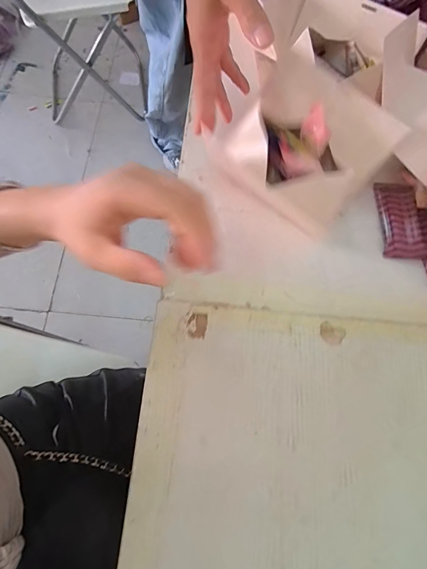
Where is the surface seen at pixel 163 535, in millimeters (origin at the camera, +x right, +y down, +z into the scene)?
(-42, 212, 267)

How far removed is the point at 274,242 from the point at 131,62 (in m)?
1.43

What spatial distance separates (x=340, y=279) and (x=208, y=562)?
0.29 meters

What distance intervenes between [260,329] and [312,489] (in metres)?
0.15

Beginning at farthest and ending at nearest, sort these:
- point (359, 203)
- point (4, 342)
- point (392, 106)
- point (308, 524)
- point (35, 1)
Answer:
point (35, 1) → point (4, 342) → point (359, 203) → point (392, 106) → point (308, 524)

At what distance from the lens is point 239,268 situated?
1.150 ft

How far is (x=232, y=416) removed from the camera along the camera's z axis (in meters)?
0.30

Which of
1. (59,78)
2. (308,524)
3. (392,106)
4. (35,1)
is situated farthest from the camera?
(59,78)

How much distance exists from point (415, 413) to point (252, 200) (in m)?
0.28

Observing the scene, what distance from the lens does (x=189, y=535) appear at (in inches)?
10.52

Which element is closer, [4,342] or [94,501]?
[94,501]

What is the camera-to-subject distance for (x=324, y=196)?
32.3 centimetres

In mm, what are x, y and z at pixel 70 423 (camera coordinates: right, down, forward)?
(-202, 196, 447)

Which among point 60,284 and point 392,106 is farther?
point 60,284

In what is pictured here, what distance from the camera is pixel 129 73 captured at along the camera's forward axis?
134.0 cm

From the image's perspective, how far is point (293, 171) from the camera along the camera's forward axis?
0.32 metres

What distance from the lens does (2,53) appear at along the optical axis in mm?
1367

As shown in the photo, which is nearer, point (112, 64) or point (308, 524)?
point (308, 524)

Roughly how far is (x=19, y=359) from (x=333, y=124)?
63.4cm

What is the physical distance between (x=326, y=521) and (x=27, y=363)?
1.814 ft

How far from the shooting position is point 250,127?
12.93 inches

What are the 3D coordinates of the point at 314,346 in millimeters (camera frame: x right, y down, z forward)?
(102, 63, 322)

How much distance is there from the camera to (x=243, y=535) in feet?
0.89
